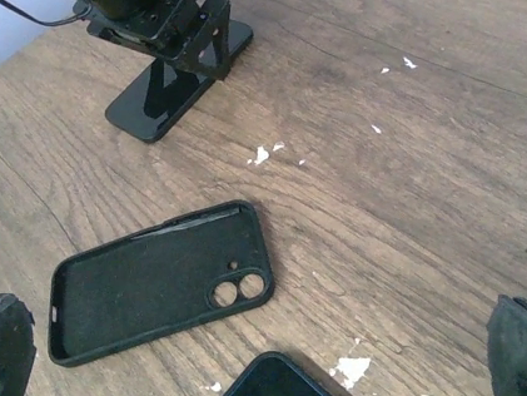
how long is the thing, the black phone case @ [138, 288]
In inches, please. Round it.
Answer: 6 inches.
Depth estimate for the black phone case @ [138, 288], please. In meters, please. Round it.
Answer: 0.33 meters.
